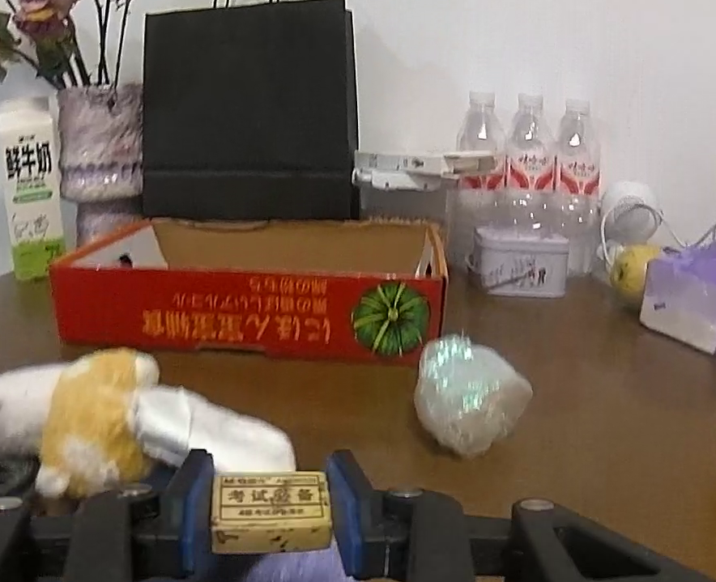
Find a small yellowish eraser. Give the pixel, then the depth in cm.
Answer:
(270, 512), 12.3 cm

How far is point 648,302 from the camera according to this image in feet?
1.789

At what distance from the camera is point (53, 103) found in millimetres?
672

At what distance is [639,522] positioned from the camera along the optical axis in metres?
0.269

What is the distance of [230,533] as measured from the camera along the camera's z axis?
118mm

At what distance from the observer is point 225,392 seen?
39.8cm

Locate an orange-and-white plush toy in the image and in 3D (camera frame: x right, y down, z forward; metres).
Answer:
(100, 419), at (-0.118, 0.059, 0.254)

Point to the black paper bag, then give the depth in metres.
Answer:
[249,112], 0.650 metres

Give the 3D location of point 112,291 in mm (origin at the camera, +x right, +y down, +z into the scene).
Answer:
(-195, -1, 455)

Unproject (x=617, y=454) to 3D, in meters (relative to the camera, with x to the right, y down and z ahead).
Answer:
(0.161, 0.096, 0.334)

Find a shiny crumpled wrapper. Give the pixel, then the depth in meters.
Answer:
(468,395), 0.315 meters

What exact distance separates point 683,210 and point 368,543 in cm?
79.2

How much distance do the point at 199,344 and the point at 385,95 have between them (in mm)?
431

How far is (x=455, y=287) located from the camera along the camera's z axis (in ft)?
2.188

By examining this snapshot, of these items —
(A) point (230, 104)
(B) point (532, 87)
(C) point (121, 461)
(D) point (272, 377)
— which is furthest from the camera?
(B) point (532, 87)

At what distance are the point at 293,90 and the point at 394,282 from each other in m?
0.308

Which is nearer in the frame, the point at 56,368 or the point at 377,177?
the point at 56,368

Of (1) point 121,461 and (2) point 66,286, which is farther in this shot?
(2) point 66,286

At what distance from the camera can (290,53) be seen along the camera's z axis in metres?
0.624

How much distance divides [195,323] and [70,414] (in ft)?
0.653

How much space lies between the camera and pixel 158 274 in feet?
1.466
